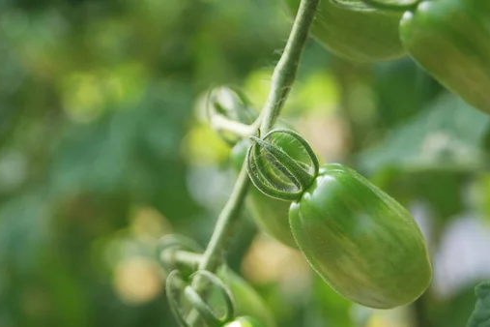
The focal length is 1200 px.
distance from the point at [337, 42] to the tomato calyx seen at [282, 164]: 0.05 metres
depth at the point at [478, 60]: 0.30 metres
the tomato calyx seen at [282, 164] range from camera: 0.29 metres
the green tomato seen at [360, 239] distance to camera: 0.29 metres
